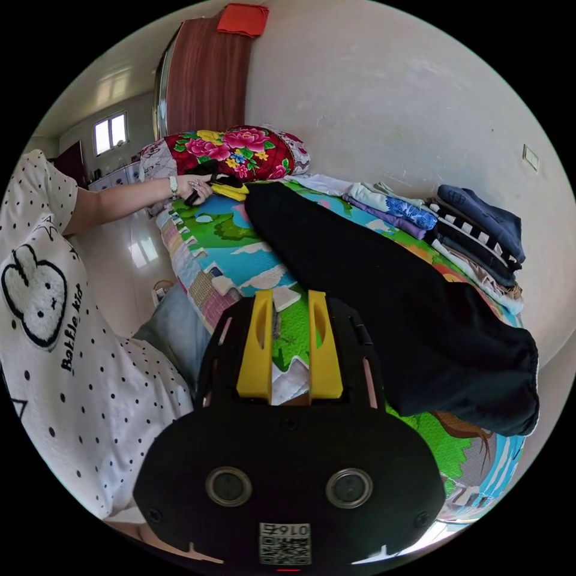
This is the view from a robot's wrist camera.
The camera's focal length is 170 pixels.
What is the Euclidean distance between the spot at (x=366, y=175) and the spot at (x=224, y=360)? Answer in m. My estimate is 1.469 meters.
Which would the camera see as farther away: the spot at (x=422, y=198) or the spot at (x=224, y=360)? It's the spot at (x=422, y=198).
How far away from the viewer does the spot at (x=324, y=260) sit? Answer in m. The spot at (x=324, y=260) sits about 0.408 meters away.
What's the camera's distance to the spot at (x=222, y=206)? Answer in m. 0.647 meters, roughly.
What's the 3D distance the spot at (x=147, y=349) to the spot at (x=422, y=198)? Answer in m. Best guess: 1.609 meters.
